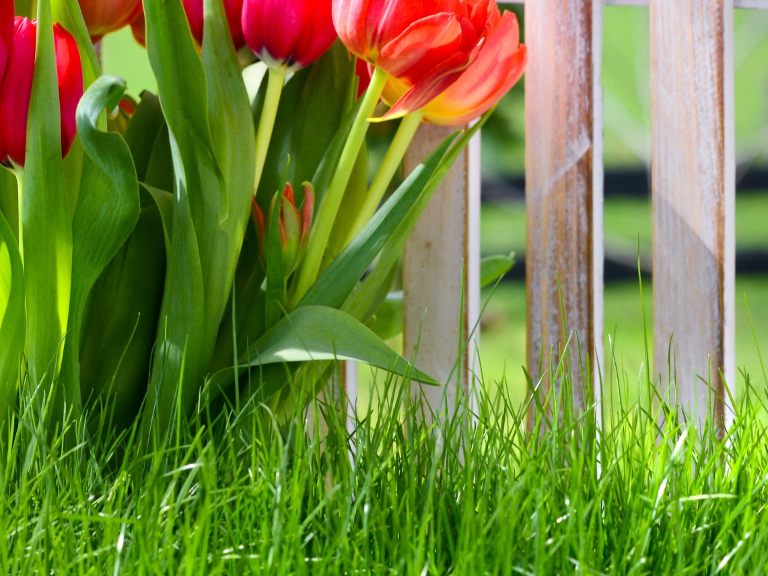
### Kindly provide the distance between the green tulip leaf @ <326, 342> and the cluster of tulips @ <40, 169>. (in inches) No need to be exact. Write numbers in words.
Six inches.

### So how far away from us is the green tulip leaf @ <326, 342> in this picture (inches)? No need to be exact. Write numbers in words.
Thirty-two inches.

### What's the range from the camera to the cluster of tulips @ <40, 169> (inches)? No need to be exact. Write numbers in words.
Thirty-one inches.

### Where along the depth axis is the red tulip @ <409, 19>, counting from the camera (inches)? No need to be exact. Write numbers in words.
Thirty-two inches.

